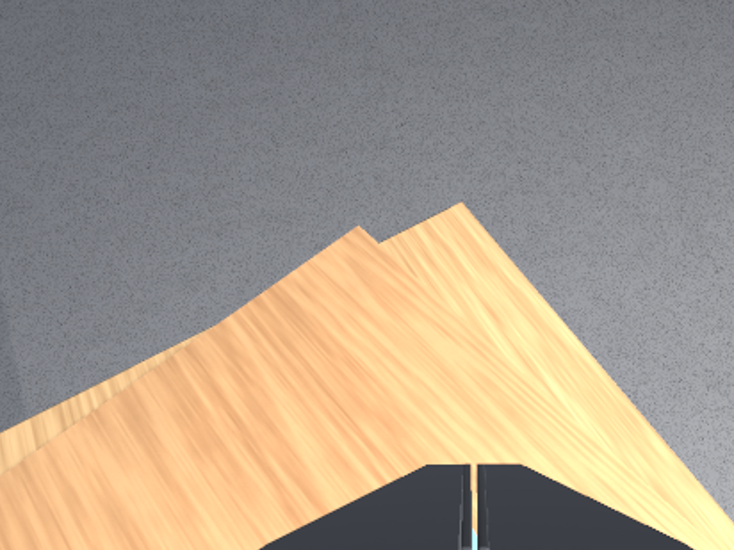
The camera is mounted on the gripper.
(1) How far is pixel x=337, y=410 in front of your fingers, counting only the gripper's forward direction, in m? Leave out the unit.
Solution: 0.289
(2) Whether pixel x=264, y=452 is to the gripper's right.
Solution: no
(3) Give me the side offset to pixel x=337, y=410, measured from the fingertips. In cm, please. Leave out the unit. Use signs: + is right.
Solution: -8.7
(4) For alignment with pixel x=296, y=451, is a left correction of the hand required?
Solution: yes
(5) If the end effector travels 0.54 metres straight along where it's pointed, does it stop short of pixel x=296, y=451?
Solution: no
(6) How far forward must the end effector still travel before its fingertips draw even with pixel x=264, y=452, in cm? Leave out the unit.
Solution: 27.1
